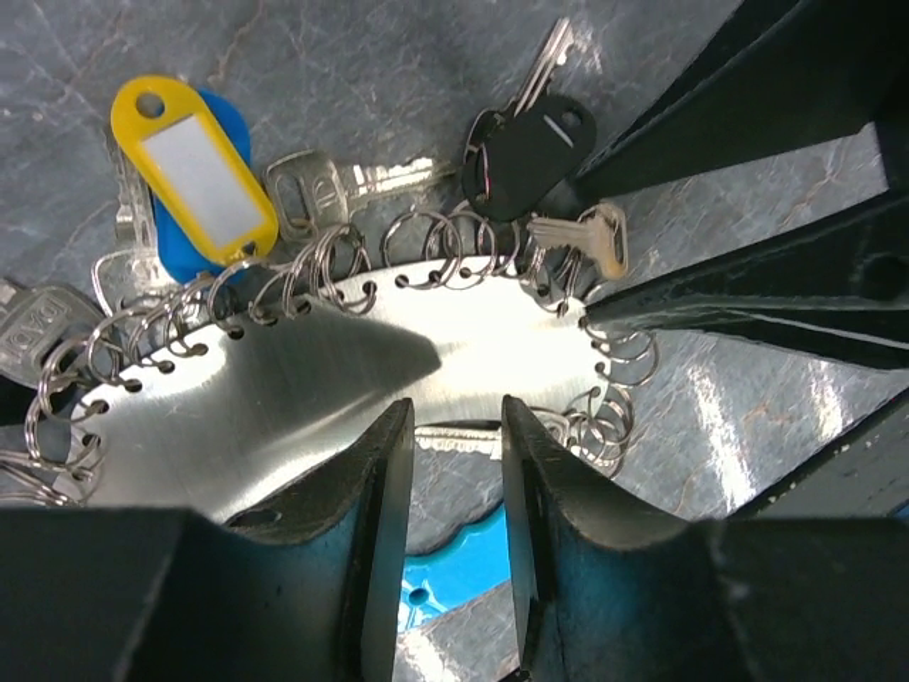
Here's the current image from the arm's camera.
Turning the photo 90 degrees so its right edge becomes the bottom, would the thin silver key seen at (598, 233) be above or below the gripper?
below
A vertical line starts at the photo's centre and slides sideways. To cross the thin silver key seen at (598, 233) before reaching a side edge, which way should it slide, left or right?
right
